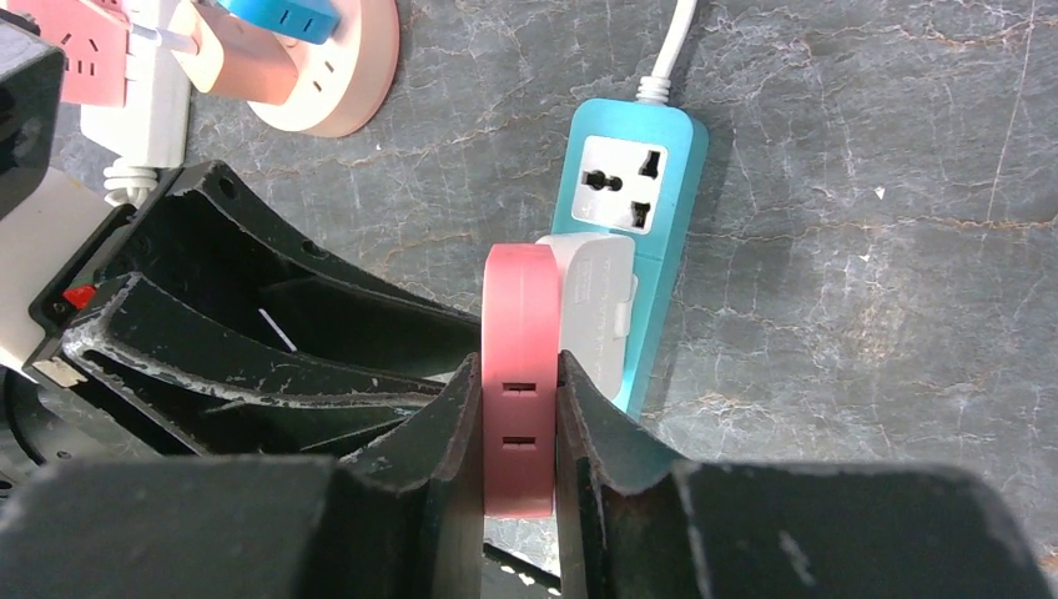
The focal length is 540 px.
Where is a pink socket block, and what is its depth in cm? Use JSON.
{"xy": [523, 280], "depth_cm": 11.8}
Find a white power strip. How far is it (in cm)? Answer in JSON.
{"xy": [141, 130], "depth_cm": 35.5}
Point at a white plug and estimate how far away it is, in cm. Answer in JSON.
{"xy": [593, 255], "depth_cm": 17.7}
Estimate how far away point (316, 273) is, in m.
0.179
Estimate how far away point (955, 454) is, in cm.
19.8
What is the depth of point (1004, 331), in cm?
18.5
